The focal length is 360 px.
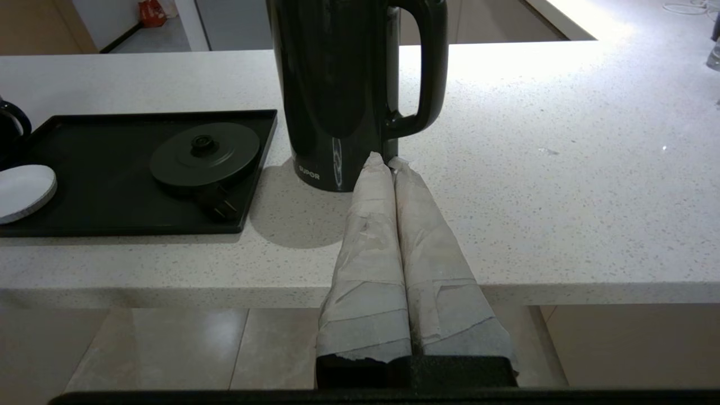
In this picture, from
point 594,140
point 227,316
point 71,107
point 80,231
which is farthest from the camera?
point 227,316

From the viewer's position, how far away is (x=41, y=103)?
23.80 inches

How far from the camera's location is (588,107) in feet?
1.791

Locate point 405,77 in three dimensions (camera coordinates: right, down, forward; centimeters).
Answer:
(7.8, -23.1, 64.3)

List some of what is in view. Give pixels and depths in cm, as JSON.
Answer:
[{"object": "black kettle", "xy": [343, 84], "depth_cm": 34.0}, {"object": "glossy black tray", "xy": [101, 185], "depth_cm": 45.3}]

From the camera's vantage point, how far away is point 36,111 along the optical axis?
1.928ft

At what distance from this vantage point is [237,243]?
0.382 m

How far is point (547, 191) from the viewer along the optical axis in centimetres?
42.2

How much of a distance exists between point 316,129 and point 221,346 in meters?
1.058

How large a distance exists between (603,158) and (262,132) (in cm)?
45.6

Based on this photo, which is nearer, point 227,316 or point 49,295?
point 49,295

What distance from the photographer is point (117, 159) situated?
489 mm

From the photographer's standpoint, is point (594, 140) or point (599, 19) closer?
point (594, 140)

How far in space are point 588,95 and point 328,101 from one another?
0.454m

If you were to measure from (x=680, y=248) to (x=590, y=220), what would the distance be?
8.0 cm

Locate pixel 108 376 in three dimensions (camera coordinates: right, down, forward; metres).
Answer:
(-0.798, 0.532, 1.138)

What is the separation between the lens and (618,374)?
844mm

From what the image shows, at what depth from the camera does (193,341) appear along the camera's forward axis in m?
1.204
